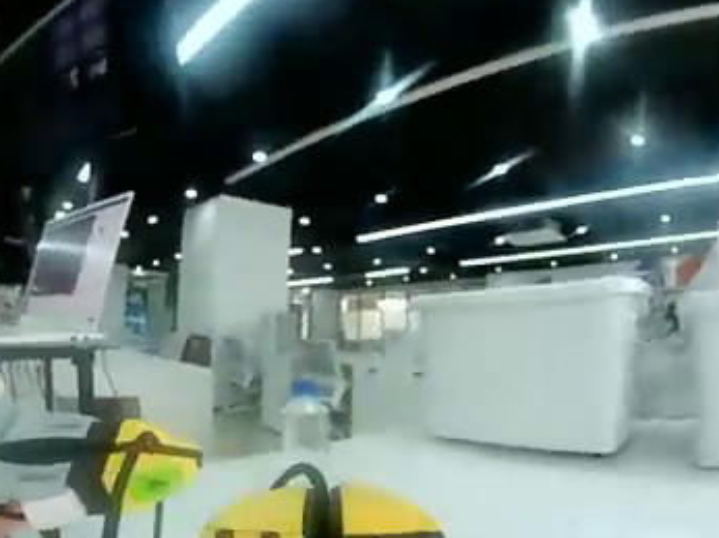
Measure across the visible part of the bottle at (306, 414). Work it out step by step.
True size ≈ 9.0 cm
Edge pixels: (306, 381), (306, 450)
Size in pixels = 450 - 381 = 69 px
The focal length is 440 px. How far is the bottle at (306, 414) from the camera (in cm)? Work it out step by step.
Distance = focal length * true size / size in pixels = 440 * 9.0 / 69 = 57.4 cm
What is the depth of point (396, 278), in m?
5.441
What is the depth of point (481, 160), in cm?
434.2
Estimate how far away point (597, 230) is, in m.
4.975
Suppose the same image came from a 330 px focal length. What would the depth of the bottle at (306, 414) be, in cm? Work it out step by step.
Distance = focal length * true size / size in pixels = 330 * 9.0 / 69 = 43.0 cm
